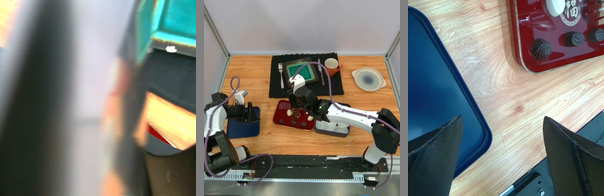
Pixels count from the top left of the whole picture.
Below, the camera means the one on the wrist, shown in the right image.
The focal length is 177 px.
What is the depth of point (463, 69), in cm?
20.7
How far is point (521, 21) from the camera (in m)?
0.233
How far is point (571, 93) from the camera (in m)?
0.322
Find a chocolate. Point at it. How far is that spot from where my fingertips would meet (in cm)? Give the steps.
Where the fingertips would meet: at (502, 122), depth: about 14.9 cm
Chocolate: at (541, 49), depth: about 24.4 cm
Forward = object depth - fingertip depth = 24.4 - 14.9 = 9.5 cm
Right of the fingertips: about 5.4 cm
Down from the fingertips: about -8.9 cm
Straight-line distance = sqrt(forward^2 + right^2 + down^2) = sqrt(9.5^2 + 5.4^2 + (-8.9)^2) = 14.1 cm
